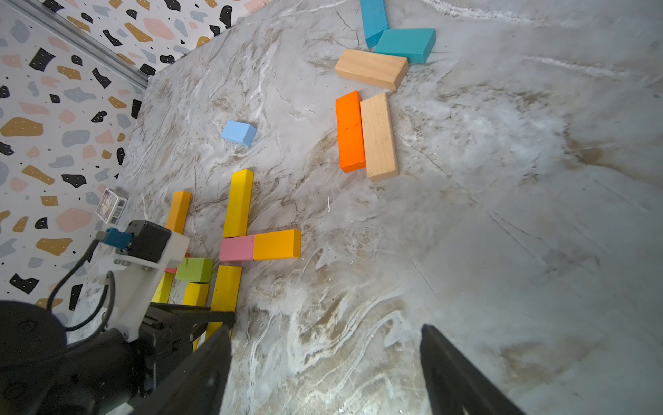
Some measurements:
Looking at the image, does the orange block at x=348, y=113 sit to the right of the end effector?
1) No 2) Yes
2)
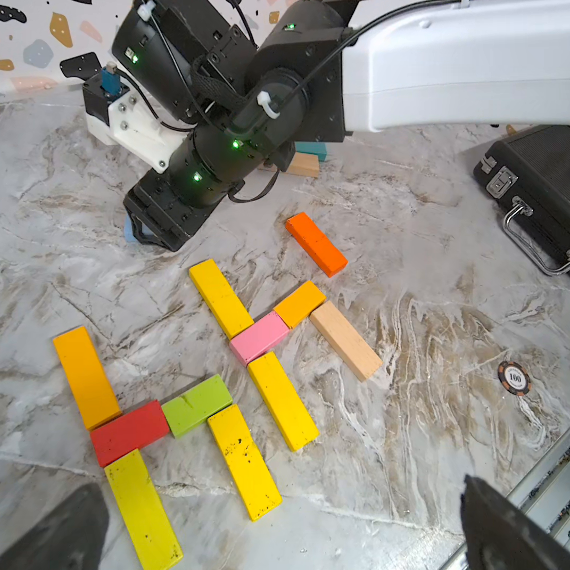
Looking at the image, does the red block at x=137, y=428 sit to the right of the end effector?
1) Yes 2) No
2)
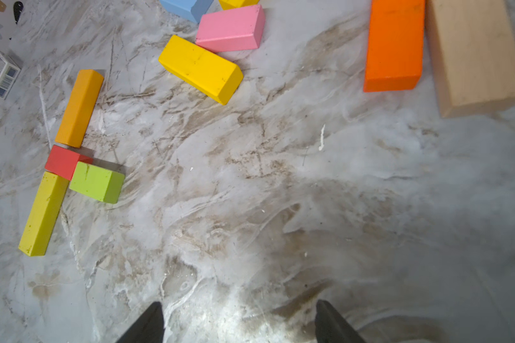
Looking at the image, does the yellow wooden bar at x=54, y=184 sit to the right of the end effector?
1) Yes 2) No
2)
